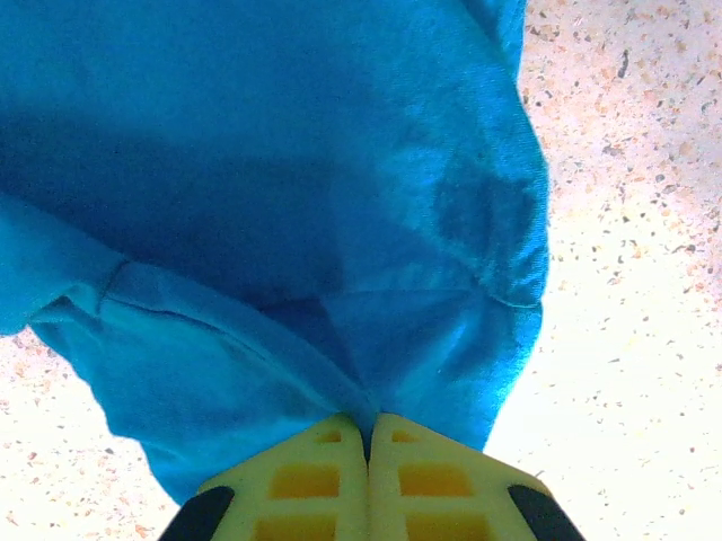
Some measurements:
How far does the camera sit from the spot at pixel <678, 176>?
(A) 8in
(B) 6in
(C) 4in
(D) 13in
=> (B)
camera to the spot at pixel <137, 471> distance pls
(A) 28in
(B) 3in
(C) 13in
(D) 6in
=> (D)
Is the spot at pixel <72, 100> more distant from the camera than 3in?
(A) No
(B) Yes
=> (B)
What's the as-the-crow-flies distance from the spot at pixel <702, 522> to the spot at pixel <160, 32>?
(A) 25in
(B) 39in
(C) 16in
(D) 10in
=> (D)
